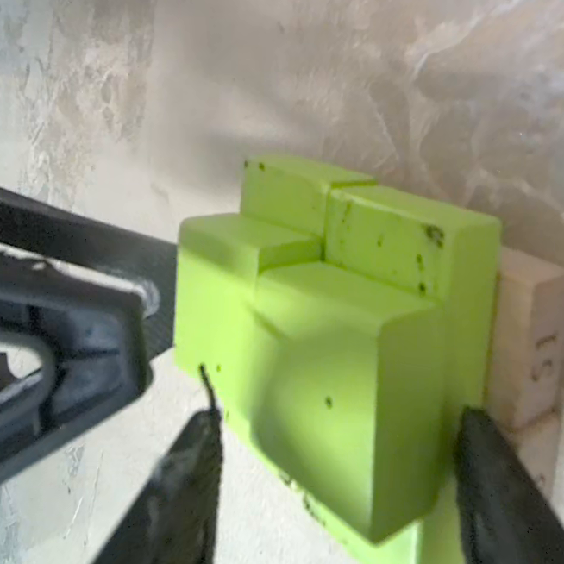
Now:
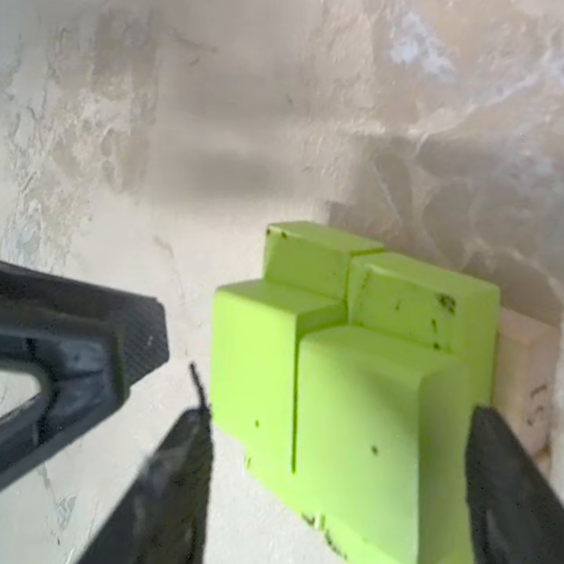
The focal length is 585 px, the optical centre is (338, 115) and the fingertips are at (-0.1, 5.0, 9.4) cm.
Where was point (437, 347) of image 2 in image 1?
[422, 290]
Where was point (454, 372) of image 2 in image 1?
[437, 317]
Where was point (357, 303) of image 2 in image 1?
[336, 240]
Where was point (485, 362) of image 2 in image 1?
[482, 308]
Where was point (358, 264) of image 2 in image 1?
[338, 195]
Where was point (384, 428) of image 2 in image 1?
[341, 378]
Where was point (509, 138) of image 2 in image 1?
[518, 52]
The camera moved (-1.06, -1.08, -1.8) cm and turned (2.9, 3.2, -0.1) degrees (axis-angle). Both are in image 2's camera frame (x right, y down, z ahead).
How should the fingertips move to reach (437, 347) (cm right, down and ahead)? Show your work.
Match in image 1: (422, 290)
Lens distortion: small
With the camera's turn undone = (422, 290) rotated by (-2.9, -3.2, 0.1) degrees = (390, 322)
Shift in x = 390 - 437 = -47 px
Pixels from centre = 390 - 338 = 52 px
Depth = (focal length * move right - pixels from centre * move ahead) / shift = (585 * (-1.06) - 52 * (-1.8)) / (-47) = (-620.1 - (-93.6)) / (-47) = -526.5 / (-47) = 11.2 cm
Right of the camera ≈ 1.9 cm
Down from the camera ≈ 4.2 cm
From the fingertips = (right, down, depth) - fingertips = (1.9, 4.2, 11.2) - (-0.1, 5.0, 9.4) = (2.0, -0.8, 1.8) cm
Between the fingers? no
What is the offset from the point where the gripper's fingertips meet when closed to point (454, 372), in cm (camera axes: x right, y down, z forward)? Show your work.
Match in image 1: (437, 317)
Lens distortion: small
With the camera's turn undone = (437, 317) rotated by (-2.9, -3.2, 0.1) degrees = (405, 349)
Shift in x = 405 - 454 = -49 px
Pixels from centre = 405 - 338 = 67 px
Depth = (focal length * move right - pixels from centre * move ahead) / shift = (585 * (-1.06) - 67 * (-1.8)) / (-49) = (-620.1 - (-120.6)) / (-49) = -499.5 / (-49) = 10.2 cm
Right of the camera ≈ 2.0 cm
Down from the camera ≈ 4.2 cm
From the fingertips = (right, down, depth) - fingertips = (2.0, 4.2, 10.2) - (-0.1, 5.0, 9.4) = (2.1, -0.8, 0.8) cm
Between the fingers? maybe
